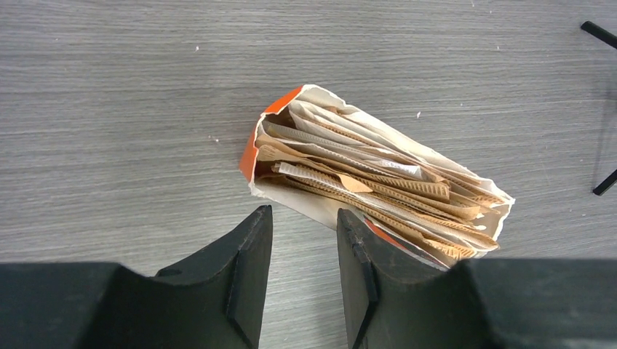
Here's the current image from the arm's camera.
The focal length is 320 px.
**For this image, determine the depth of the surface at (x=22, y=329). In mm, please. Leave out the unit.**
30

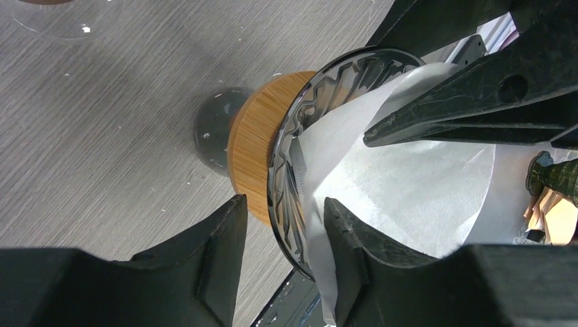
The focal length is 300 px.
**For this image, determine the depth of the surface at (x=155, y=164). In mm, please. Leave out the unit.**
272

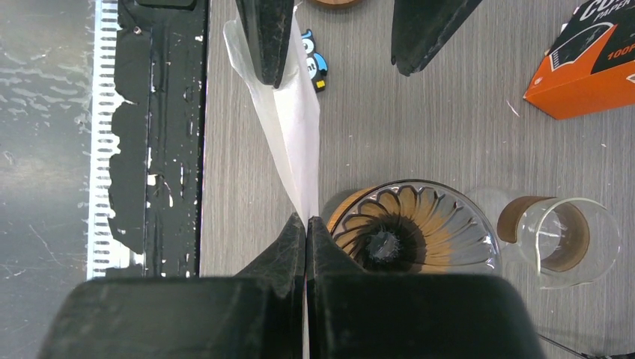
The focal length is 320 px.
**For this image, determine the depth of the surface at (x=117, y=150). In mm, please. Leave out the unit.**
381

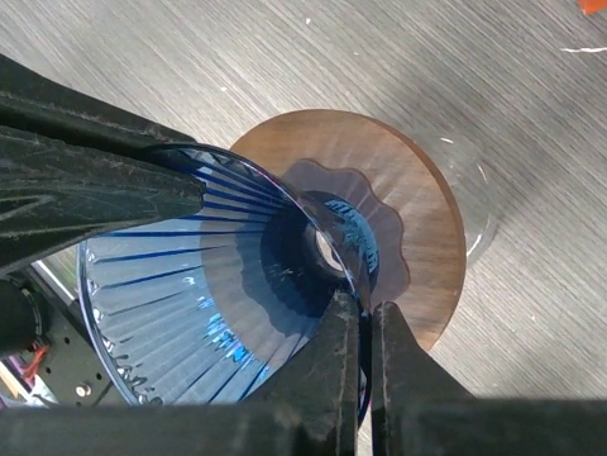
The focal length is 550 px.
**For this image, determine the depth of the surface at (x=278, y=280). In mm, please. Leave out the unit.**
202

